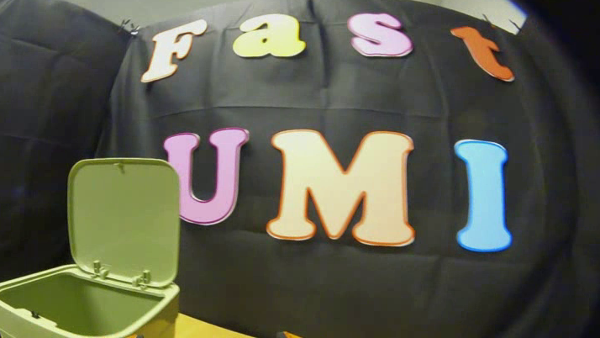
Estimate the camera's range to the surface at (225, 56).
(A) 408 millimeters
(B) 886 millimeters
B

what depth is the surface at (195, 117) at
(A) 840 millimeters
(B) 540 millimeters
(C) 347 millimeters
A

How far are the surface at (304, 236) and the surface at (195, 117) from each other?
(A) 396 millimeters
(B) 559 millimeters
(C) 281 millimeters
(D) 199 millimeters
B

From the camera, how far is the surface at (82, 266)?
(A) 294 millimeters
(B) 616 millimeters
(C) 426 millimeters
A

For the log: distance between the surface at (225, 56) and the surface at (61, 142)?
(A) 345 millimeters
(B) 701 millimeters
(C) 1425 millimeters
(D) 2897 millimeters
B

How far is the surface at (82, 266) from the surface at (260, 323)?
(A) 539 millimeters
(B) 303 millimeters
A

